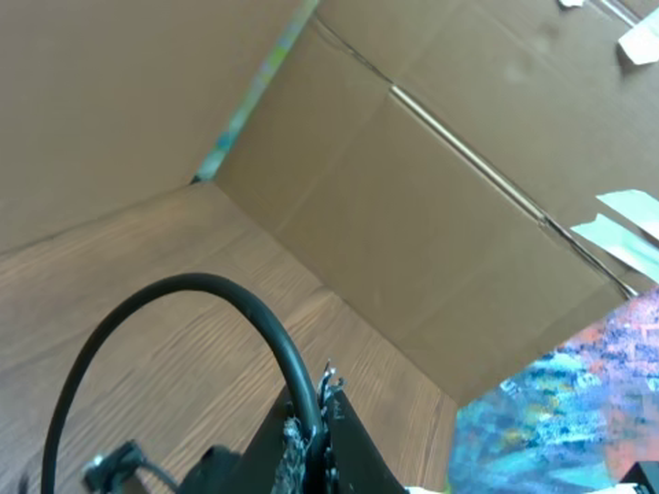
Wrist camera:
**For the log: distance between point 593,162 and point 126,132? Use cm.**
Looks like 78.0 cm.

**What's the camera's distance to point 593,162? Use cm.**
Roughly 77.9 cm.

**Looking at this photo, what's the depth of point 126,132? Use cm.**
Estimated at 68.7 cm.

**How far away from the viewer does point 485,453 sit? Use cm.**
108.2 cm.

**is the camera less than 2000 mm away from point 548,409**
Yes

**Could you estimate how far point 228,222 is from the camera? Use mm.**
I'd estimate 1013 mm.

